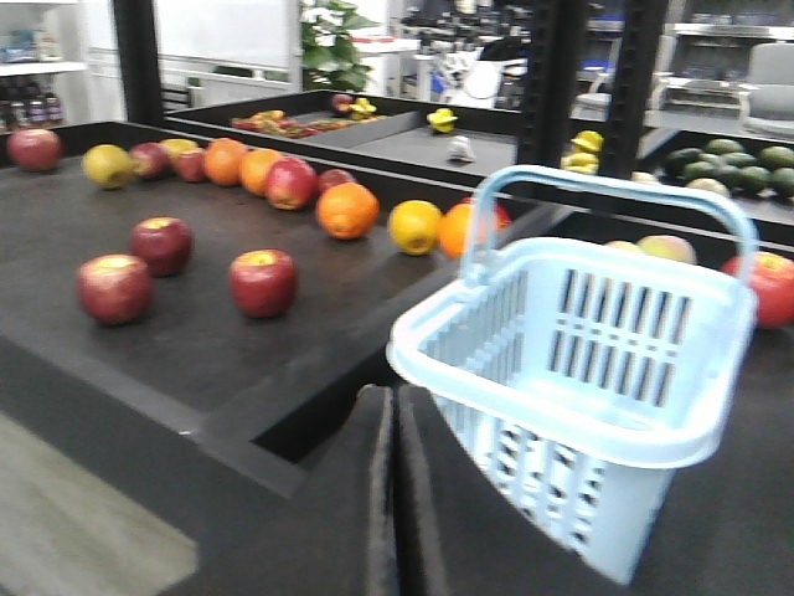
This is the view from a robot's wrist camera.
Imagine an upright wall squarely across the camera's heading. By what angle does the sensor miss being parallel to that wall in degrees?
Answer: 26°
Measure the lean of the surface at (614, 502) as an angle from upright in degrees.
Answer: 4°
